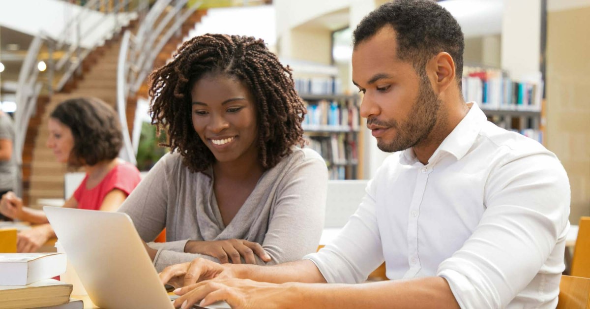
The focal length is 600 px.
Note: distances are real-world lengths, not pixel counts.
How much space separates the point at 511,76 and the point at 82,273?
5921 mm

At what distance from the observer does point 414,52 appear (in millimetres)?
1148

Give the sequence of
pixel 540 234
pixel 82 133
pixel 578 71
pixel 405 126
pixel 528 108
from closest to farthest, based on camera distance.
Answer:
pixel 540 234 → pixel 405 126 → pixel 82 133 → pixel 578 71 → pixel 528 108

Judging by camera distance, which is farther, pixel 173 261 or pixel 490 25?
pixel 490 25

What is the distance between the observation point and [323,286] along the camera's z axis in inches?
37.1

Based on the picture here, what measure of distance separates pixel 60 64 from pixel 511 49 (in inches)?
239

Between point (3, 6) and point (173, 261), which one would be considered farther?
point (3, 6)

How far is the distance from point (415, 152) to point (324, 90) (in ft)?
19.2

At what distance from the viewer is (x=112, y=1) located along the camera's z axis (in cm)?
1090

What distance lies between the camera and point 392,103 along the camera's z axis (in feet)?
3.76

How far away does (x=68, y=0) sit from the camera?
10039mm

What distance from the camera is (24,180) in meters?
7.41

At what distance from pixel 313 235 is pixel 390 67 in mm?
574

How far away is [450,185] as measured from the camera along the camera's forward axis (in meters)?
1.15

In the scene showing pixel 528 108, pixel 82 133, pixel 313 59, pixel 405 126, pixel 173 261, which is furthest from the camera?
pixel 313 59

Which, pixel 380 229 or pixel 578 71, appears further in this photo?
pixel 578 71

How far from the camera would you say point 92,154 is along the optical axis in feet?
8.29

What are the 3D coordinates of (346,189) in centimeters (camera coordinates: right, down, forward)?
(26, 18, 306)

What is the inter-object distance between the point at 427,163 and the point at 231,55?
2.25ft

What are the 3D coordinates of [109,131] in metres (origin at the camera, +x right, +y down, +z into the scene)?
(-0.81, -0.10, 2.62)

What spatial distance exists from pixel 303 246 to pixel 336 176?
600 centimetres

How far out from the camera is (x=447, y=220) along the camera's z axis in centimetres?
115

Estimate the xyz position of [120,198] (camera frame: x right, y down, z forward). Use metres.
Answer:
(-0.69, 0.17, 2.37)
